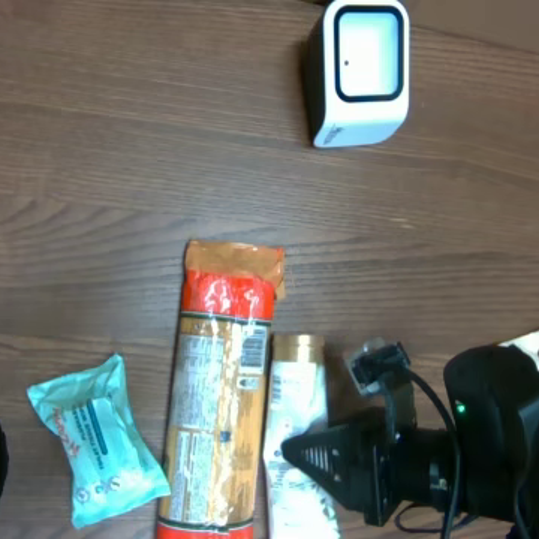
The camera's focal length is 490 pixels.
How far is the fingertip position from the green packet at (81, 403)? Roughly is fine. Reply in plain English.
Looks like 354 millimeters.

